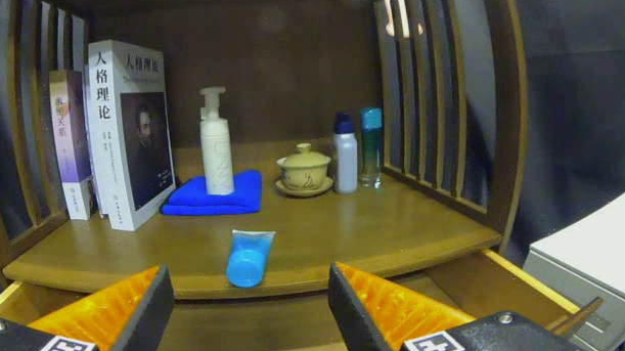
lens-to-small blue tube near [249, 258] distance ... 0.267 metres.
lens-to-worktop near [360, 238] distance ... 0.368 metres.
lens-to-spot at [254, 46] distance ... 0.540 metres.
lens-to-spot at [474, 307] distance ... 0.332 metres.
